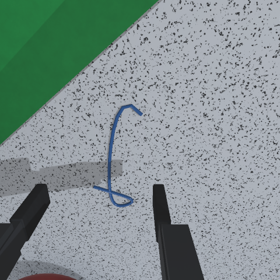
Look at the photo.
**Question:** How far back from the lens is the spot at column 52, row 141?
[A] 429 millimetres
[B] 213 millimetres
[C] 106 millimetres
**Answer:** [B]

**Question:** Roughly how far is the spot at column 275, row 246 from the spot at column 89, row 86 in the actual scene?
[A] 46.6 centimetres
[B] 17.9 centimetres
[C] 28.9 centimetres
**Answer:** [C]

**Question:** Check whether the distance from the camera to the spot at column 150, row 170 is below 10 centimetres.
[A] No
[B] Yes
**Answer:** [A]

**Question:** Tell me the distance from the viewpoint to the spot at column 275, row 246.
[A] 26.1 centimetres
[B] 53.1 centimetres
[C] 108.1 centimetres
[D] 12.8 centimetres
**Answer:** [A]

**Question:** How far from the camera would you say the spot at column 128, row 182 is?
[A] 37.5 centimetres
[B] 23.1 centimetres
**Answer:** [B]

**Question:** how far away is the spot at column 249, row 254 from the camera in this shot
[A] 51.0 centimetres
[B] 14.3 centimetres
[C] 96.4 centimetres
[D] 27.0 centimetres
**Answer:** [D]

